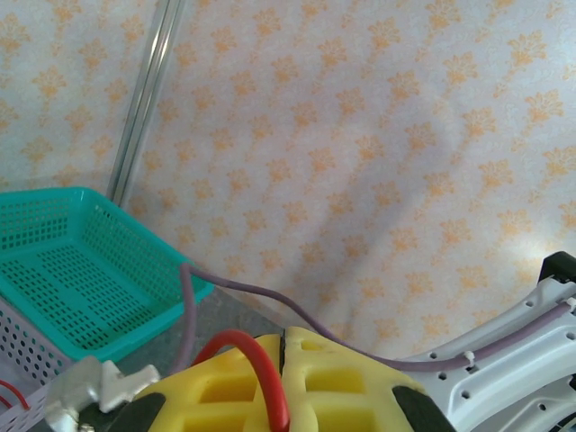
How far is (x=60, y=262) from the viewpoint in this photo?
635mm

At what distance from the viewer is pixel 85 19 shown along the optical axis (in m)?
0.579

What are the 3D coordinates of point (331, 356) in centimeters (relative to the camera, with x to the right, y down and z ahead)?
(1.0, 2.9, 7.4)

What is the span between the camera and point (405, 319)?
2.352 feet

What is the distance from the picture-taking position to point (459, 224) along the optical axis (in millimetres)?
646

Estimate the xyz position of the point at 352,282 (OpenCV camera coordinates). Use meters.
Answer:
(0.142, 0.135, 0.734)

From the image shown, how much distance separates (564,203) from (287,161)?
0.490 m

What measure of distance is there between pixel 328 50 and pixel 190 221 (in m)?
0.475

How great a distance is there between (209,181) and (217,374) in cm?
74.2

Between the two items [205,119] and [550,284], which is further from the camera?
[205,119]

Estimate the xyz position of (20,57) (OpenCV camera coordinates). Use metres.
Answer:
(-0.393, -0.238, 0.523)

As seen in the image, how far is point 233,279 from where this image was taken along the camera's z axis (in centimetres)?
82.9

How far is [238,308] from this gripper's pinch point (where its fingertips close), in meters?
0.676

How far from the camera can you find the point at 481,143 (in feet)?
1.981

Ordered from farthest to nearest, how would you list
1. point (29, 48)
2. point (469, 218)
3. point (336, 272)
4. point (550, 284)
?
1. point (336, 272)
2. point (469, 218)
3. point (29, 48)
4. point (550, 284)

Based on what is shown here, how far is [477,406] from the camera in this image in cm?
24.9

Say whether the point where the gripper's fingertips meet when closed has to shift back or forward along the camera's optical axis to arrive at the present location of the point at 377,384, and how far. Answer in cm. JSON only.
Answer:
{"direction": "back", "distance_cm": 3.0}

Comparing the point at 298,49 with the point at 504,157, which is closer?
the point at 504,157

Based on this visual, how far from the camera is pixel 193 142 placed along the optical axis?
2.554 ft

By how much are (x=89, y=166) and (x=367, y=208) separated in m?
0.595

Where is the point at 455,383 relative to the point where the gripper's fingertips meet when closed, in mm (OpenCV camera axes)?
(122, 85, 157)

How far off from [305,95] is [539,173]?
428 mm

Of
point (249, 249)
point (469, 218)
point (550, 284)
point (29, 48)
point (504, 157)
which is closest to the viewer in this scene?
point (550, 284)

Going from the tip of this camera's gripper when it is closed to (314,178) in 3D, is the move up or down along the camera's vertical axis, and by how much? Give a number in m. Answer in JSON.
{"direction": "up", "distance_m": 0.111}

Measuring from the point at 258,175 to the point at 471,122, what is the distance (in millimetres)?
407

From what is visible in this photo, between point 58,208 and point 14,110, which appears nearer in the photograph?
point 14,110

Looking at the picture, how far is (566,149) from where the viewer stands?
56.7 cm
